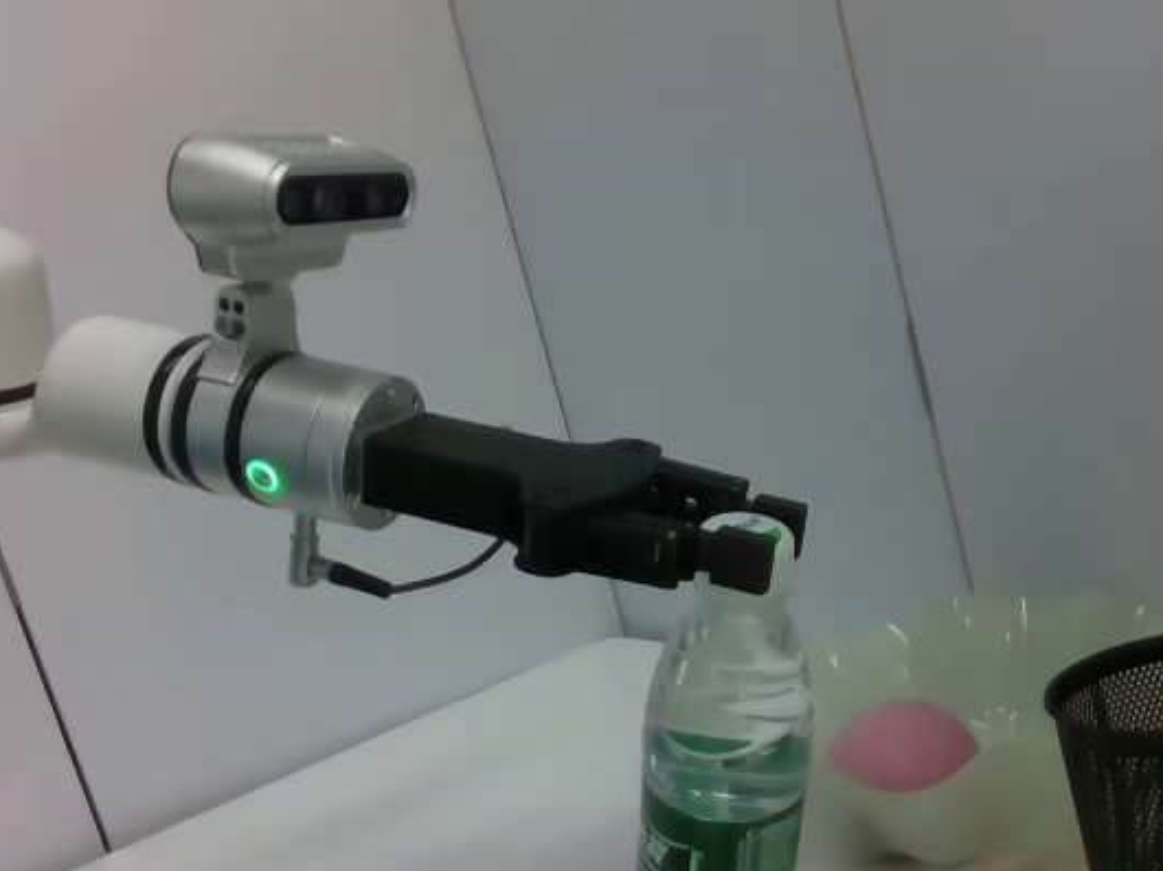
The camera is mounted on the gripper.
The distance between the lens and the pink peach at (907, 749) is 532 millimetres.
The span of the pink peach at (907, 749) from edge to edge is 58 millimetres.
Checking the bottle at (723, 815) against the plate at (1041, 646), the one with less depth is the bottle.
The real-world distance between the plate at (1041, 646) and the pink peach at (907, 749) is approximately 151 millimetres.
